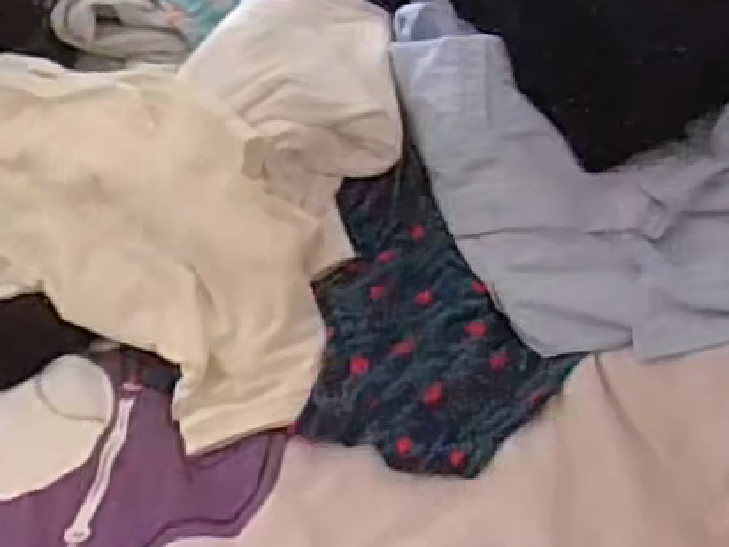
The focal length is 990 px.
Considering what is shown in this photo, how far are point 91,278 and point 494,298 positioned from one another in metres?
0.27

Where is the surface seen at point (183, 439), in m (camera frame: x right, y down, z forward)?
(-0.108, 0.100, 0.640)

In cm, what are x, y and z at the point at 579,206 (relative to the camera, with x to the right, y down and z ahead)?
(14.5, -4.5, 65.7)

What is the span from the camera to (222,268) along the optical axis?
64.7 cm

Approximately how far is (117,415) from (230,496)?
106mm

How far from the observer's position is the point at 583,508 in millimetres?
540

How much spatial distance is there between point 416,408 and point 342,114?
0.20 metres

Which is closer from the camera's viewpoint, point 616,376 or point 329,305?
point 616,376

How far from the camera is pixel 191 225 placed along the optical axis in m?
0.65

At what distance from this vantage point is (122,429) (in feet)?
2.15

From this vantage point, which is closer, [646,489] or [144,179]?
[646,489]

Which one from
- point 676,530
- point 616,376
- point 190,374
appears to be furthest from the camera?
point 190,374

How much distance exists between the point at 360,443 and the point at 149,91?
286 mm

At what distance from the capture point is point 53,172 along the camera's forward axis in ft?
2.26

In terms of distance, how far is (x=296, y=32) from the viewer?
72.4 cm

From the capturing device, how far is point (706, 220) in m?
0.64

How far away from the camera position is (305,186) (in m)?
0.69

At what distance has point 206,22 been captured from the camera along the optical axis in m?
0.76

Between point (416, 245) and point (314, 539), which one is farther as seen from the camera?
point (416, 245)

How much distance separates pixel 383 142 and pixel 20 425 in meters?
0.29

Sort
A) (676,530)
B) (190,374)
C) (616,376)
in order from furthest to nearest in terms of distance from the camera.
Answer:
(190,374) > (616,376) > (676,530)

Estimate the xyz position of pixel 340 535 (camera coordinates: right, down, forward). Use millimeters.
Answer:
(-11, 142, 566)

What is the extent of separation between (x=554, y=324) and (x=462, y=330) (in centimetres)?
5.7
